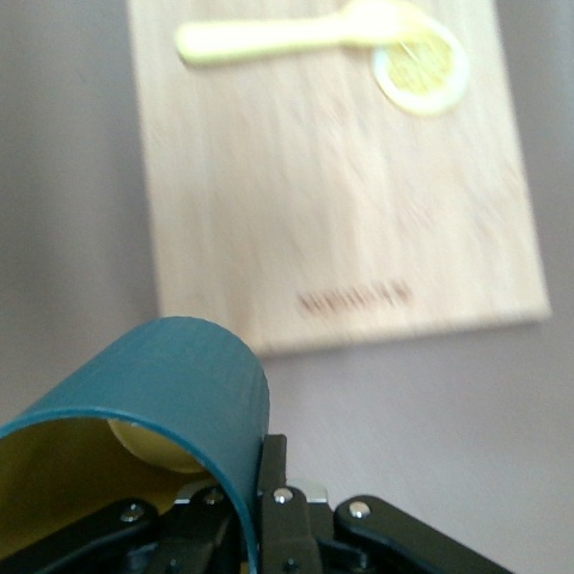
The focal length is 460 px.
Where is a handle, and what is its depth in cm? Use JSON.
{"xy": [205, 42], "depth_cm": 28.9}
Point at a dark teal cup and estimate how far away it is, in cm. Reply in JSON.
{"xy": [177, 379], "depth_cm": 12.5}
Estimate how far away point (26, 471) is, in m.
0.14
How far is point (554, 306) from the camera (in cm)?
29.4
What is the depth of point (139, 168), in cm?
30.5
